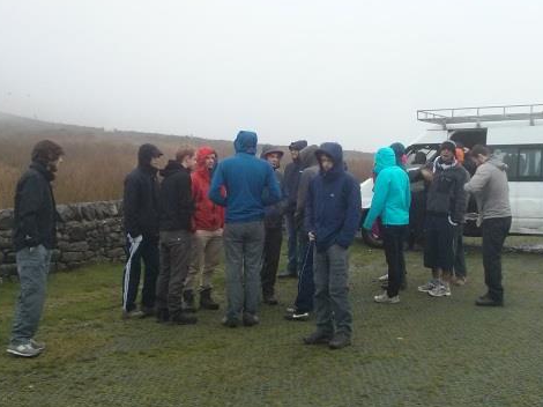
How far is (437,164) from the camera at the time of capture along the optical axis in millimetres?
10261

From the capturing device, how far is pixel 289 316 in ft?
28.3

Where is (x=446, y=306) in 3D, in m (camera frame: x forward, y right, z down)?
(9.33, 2.05, 1.21)

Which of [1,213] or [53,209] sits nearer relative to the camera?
[53,209]

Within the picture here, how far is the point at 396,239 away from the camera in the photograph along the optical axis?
9202 mm

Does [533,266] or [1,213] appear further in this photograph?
[533,266]

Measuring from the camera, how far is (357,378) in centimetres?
627

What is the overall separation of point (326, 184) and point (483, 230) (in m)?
2.53

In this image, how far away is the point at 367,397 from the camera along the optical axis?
578 cm

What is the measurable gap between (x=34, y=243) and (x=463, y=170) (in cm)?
560

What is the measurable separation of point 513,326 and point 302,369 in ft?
8.95

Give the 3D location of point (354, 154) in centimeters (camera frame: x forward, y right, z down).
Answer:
(4738, 491, -291)

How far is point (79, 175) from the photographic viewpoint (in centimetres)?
1421

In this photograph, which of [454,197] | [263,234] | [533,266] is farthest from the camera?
[533,266]

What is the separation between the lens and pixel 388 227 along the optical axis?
909cm

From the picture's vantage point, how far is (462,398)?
5706mm

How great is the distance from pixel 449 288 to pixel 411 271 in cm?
191

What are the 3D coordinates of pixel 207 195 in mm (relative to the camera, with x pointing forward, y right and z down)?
(8649, -684, -81)

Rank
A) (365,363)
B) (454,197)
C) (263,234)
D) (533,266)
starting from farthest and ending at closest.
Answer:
(533,266), (454,197), (263,234), (365,363)

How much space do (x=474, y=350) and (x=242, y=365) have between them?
82.7 inches

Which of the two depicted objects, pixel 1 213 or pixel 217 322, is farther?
pixel 1 213

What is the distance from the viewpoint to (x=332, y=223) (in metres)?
7.36

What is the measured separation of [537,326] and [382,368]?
7.82ft
